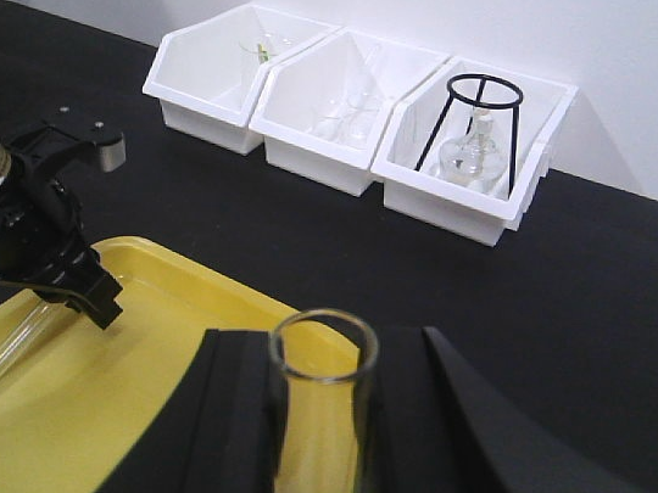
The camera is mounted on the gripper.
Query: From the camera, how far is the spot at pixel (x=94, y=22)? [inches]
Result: 40.6 in
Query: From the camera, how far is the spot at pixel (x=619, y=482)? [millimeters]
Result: 71 mm
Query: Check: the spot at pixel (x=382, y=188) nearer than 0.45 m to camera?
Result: nope
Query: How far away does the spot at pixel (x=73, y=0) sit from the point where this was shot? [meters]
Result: 1.026 m
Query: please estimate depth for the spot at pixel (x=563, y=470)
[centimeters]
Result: 7.3 cm
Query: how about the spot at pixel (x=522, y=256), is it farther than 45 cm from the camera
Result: yep
